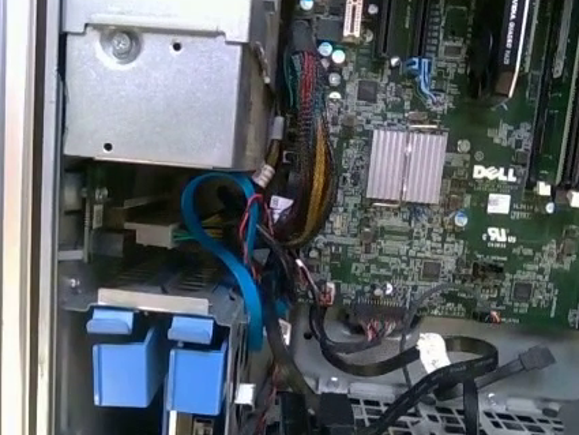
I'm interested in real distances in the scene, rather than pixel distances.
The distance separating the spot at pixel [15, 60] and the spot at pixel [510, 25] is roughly 12.0 inches.
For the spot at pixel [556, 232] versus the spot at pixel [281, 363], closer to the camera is the spot at pixel [281, 363].
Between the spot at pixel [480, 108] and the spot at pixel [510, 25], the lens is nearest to the spot at pixel [510, 25].
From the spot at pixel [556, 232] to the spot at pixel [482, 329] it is 3.0 inches.
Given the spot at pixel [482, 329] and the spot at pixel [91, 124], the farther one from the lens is the spot at pixel [482, 329].
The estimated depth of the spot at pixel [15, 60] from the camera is 14.1 inches.
